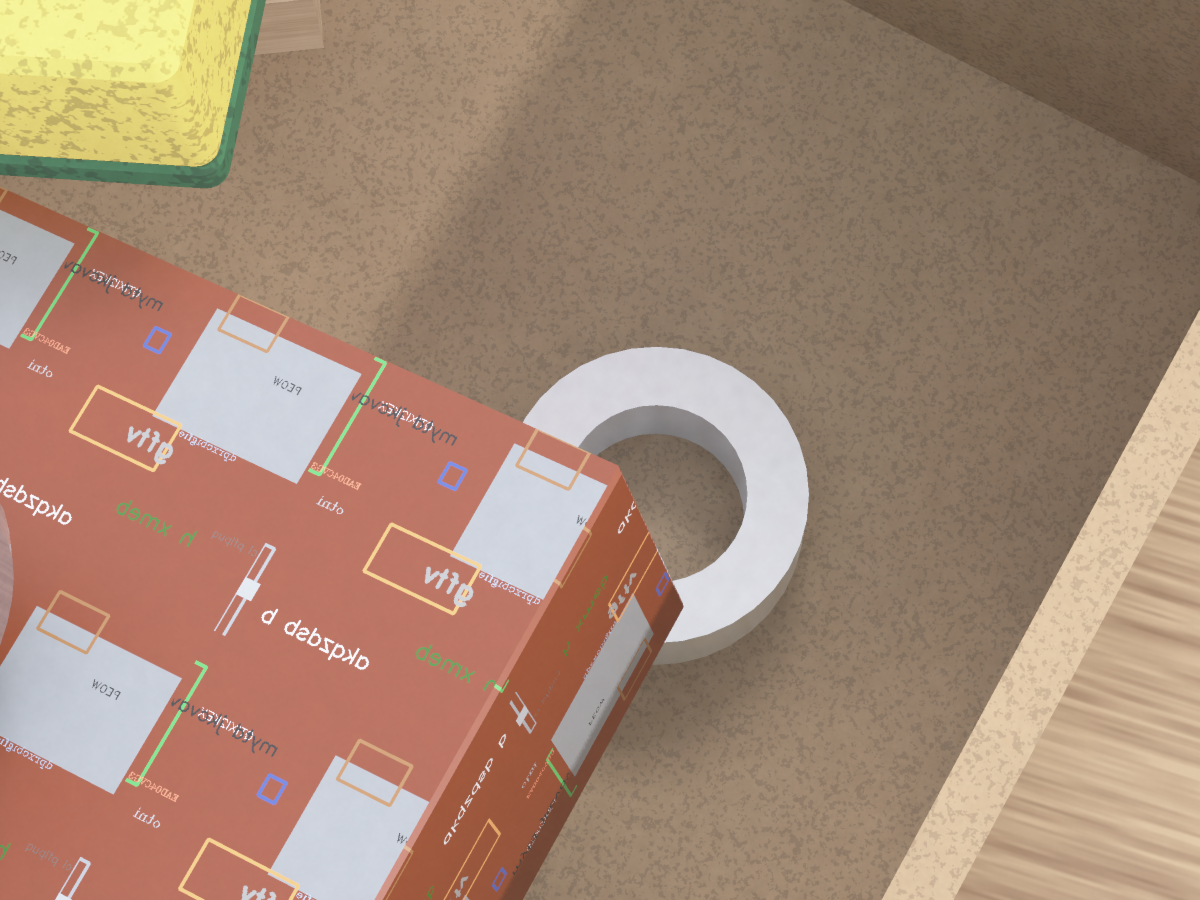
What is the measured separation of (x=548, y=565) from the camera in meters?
0.488

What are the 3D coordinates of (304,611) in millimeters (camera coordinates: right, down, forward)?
(-43, 23, 492)

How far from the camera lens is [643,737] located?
0.599 m

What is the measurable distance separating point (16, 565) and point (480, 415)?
2.87 inches

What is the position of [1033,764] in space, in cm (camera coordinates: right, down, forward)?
(7.7, 5.6, 60.0)

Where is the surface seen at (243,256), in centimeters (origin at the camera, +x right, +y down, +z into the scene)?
(-6.6, -3.6, 62.3)

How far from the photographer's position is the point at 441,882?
0.494m

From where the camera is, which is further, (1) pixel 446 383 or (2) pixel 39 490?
(1) pixel 446 383

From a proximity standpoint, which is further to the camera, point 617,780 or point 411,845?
point 617,780

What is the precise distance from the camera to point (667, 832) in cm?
59.5

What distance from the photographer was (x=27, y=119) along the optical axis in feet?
1.683

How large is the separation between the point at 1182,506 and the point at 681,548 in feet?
0.299

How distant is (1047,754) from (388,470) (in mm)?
159

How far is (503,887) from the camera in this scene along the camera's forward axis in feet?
1.707

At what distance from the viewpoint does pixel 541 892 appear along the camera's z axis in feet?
1.943

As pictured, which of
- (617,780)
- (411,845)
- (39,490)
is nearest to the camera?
(411,845)

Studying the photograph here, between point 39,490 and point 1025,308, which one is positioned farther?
point 1025,308

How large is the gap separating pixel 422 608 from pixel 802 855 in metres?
0.130

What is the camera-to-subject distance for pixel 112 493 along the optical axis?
50.5cm

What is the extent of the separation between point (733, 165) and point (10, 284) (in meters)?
0.159

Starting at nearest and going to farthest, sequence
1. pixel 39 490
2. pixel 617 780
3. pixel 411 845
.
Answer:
pixel 411 845
pixel 39 490
pixel 617 780

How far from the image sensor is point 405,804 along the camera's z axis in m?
0.478

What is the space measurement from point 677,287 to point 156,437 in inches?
5.60
